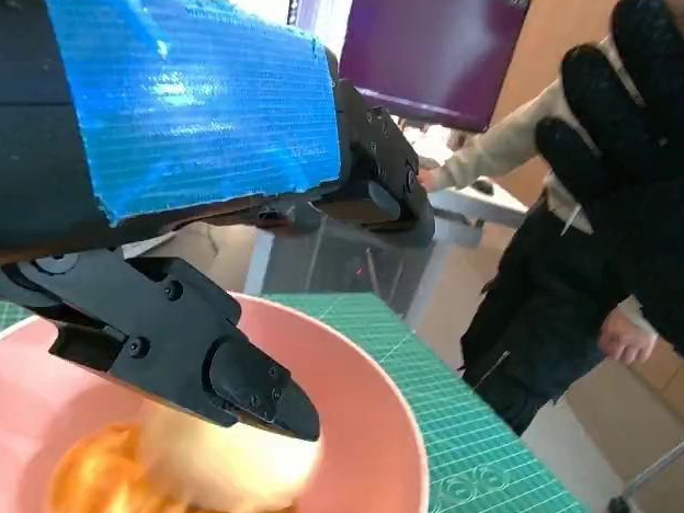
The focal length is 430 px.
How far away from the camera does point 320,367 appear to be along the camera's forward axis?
26.0 centimetres

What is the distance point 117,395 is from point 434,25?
1117 millimetres

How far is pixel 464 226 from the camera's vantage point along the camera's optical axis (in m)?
1.10

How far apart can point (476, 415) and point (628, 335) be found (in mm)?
496

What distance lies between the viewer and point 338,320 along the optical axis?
18.00 inches

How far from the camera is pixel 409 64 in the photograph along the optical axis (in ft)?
3.61

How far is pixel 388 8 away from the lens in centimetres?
103.6

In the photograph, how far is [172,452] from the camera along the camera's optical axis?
17.4 centimetres

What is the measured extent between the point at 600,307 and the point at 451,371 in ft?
1.67

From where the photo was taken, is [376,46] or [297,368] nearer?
[297,368]

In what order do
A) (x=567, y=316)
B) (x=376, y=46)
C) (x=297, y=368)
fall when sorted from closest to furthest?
(x=297, y=368) → (x=567, y=316) → (x=376, y=46)

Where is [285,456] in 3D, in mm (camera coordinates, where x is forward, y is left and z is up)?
(183, 24, -86)

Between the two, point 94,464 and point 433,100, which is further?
point 433,100

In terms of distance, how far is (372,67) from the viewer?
43.13 inches

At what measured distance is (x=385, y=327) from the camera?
470 mm

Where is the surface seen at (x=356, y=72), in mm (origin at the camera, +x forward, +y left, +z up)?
(1098, -38, 470)

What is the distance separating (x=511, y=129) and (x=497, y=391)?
56.2 cm

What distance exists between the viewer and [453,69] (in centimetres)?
111.8

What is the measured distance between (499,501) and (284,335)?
0.620 ft

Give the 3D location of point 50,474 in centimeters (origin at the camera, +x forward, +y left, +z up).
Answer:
(18.6, 12.7, -9.5)

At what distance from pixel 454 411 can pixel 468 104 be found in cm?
99.5

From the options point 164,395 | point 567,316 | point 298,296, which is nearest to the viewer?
point 164,395

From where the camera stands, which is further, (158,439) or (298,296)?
(298,296)
